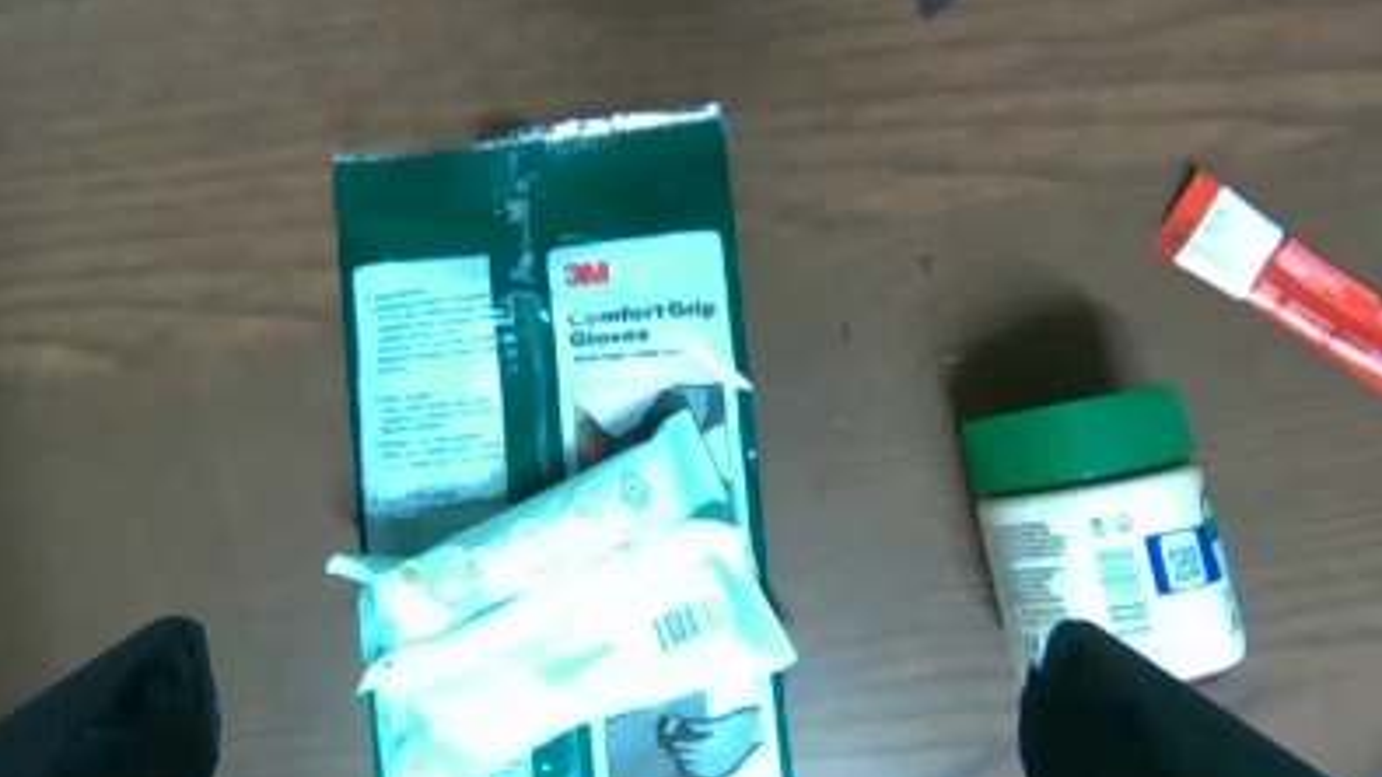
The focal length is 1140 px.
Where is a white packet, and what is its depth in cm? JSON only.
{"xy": [645, 628], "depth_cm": 35.2}
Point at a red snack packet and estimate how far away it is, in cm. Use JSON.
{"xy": [1219, 239], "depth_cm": 39.4}
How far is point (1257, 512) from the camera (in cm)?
38.2
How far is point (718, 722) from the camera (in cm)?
36.2
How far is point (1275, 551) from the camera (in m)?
0.380
